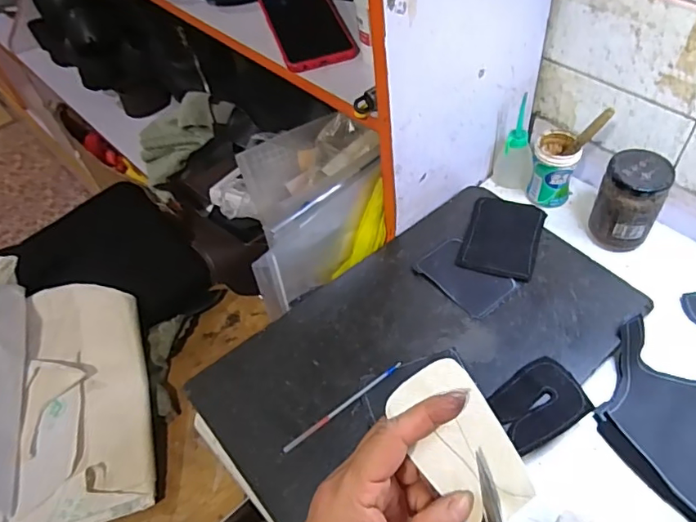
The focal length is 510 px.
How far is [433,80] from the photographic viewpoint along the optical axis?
0.488 m

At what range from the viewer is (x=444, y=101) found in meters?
0.520

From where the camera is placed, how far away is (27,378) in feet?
2.597

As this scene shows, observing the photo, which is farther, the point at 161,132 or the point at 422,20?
the point at 161,132

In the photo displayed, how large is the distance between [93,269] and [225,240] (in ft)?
0.856

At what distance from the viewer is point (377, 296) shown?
0.537 meters

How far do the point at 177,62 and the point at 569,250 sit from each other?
2.516ft

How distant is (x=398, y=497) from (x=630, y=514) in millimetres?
256

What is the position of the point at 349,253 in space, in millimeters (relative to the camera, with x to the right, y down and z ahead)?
(5, -8, 595)

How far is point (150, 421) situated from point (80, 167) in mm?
1779

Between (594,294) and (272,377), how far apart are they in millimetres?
331

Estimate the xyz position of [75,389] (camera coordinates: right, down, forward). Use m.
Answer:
(-0.379, 0.183, 0.771)

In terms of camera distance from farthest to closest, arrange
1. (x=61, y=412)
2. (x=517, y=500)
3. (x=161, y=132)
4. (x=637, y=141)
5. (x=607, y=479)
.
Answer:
(x=161, y=132), (x=61, y=412), (x=637, y=141), (x=607, y=479), (x=517, y=500)

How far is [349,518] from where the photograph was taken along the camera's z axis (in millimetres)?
226

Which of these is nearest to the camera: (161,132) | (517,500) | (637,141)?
(517,500)

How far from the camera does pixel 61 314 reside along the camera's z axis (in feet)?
2.744

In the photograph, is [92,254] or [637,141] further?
[92,254]

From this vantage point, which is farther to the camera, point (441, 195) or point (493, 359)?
point (441, 195)

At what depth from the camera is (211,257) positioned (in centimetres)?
66.7

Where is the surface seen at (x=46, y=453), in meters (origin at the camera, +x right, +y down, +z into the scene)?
(-0.401, 0.262, 0.735)

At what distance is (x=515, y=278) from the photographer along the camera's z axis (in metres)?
0.519

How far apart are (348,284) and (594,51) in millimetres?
376

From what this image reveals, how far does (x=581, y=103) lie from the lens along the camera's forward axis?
1.966 ft
